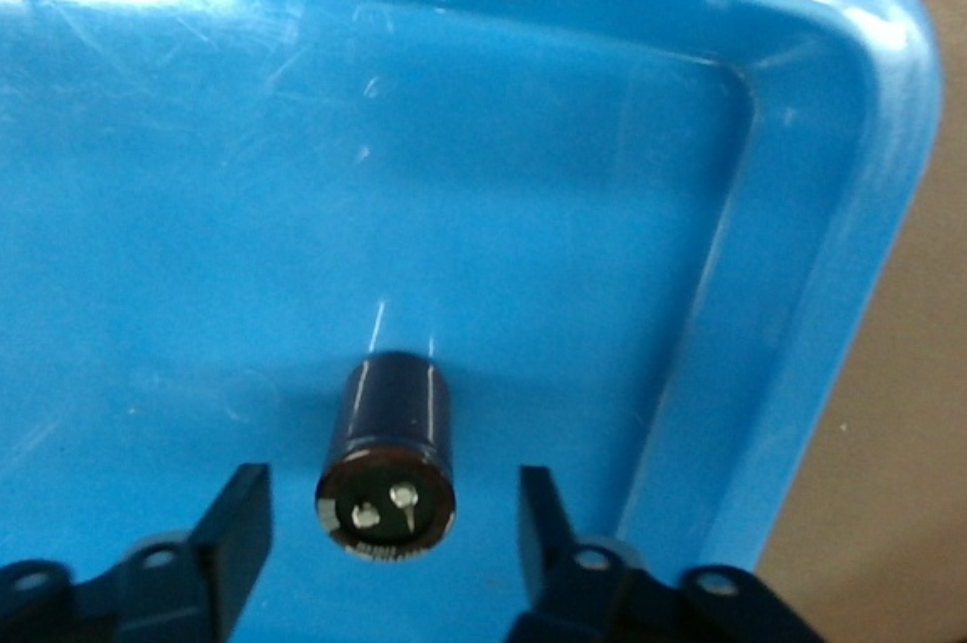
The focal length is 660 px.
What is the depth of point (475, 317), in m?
0.175
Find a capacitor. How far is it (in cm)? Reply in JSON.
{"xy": [384, 492], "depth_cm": 13.6}
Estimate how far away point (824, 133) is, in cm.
13.9
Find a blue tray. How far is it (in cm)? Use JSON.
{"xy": [243, 127], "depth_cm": 15.9}
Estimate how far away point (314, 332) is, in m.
0.177
